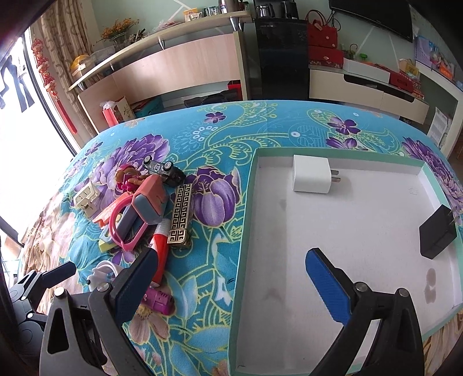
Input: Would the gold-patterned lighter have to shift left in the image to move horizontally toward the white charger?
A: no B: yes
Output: A
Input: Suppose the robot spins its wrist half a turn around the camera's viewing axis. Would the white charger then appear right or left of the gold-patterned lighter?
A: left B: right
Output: A
